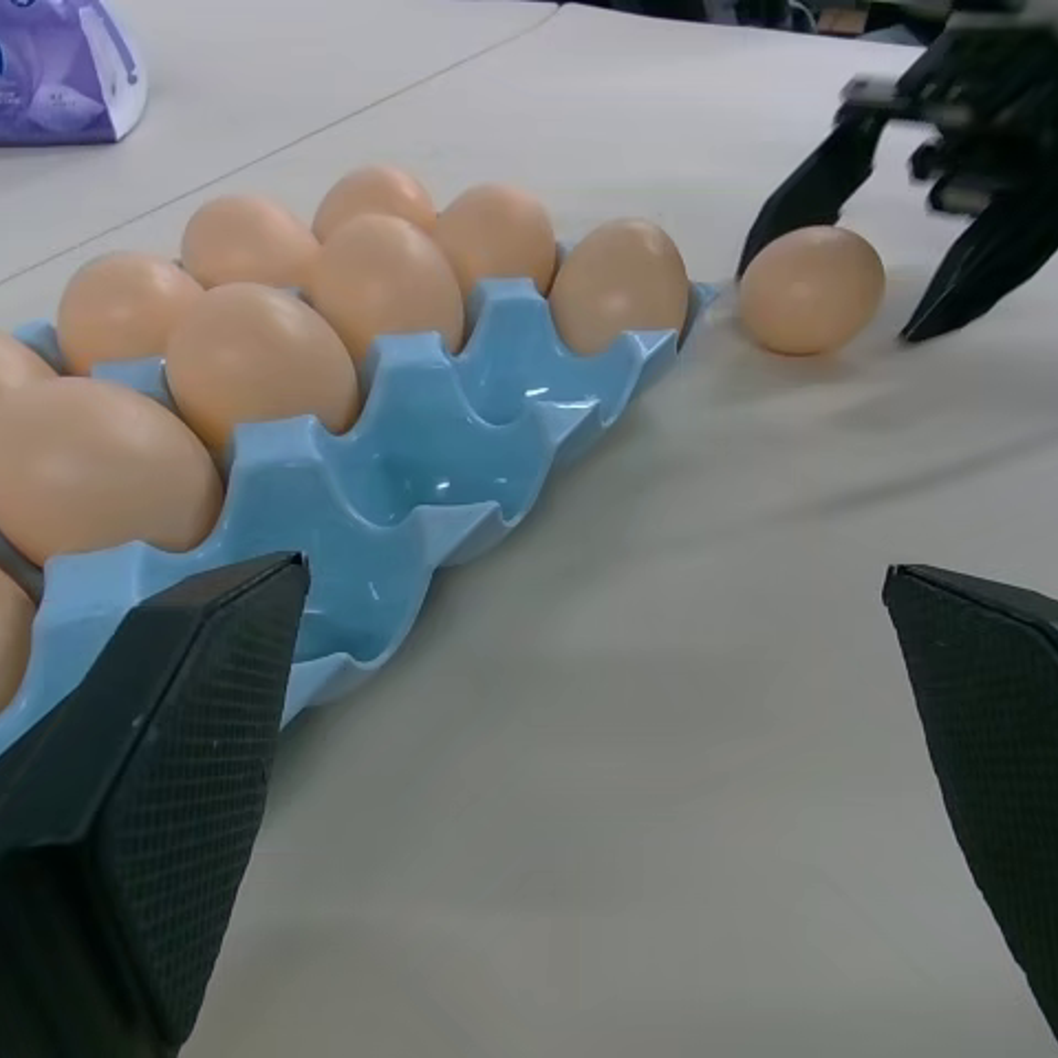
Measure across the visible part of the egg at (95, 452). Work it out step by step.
Actual span ≈ 3.3 cm
Edges: (89, 380), (104, 547)
Span in pixels = √((104 − 89)² + (547 − 380)²) = 168 px
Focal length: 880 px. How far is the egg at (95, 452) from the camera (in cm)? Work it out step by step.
Distance from the camera = focal length × actual span ÷ span in pixels = 880 × 3.3 ÷ 168 = 17.3 cm
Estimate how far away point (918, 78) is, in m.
0.261
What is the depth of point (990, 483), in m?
0.244
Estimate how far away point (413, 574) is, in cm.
17.9
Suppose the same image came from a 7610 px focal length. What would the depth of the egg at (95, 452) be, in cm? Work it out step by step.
Distance from the camera = focal length × actual span ÷ span in pixels = 7610 × 3.3 ÷ 168 = 149.5 cm
